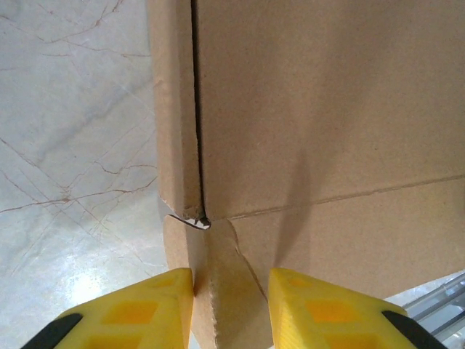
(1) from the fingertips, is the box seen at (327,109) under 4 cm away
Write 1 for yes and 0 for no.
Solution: 0
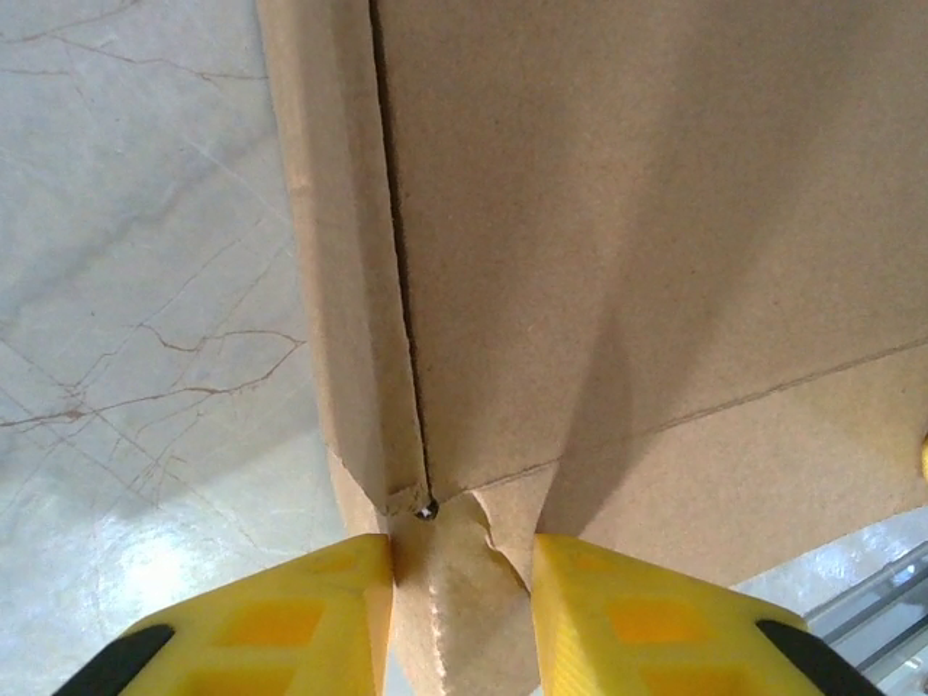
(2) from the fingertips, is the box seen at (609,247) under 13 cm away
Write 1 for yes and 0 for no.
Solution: 1
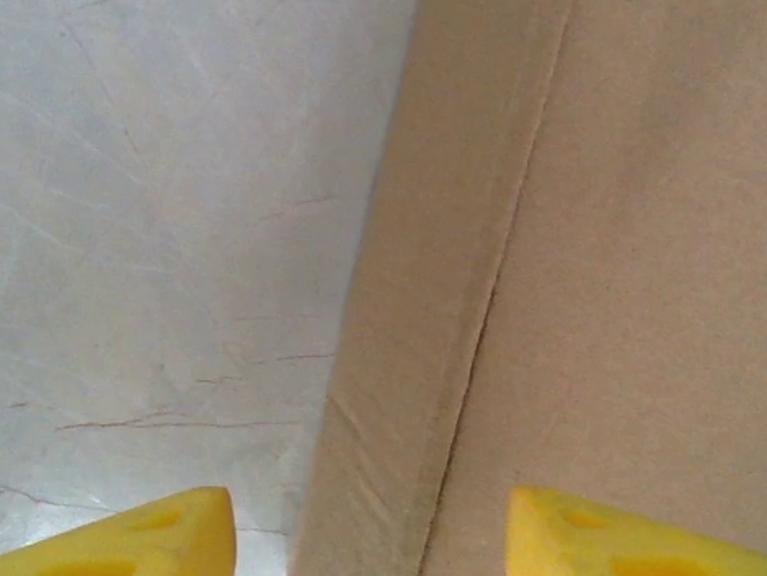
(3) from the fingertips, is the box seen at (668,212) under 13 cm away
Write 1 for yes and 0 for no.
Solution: 1
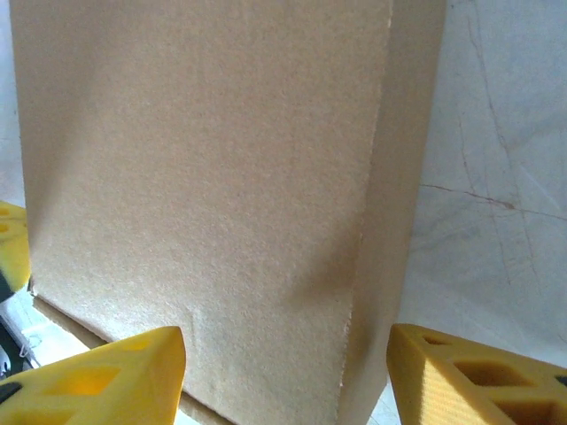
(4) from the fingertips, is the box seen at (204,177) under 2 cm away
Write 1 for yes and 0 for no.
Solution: 0
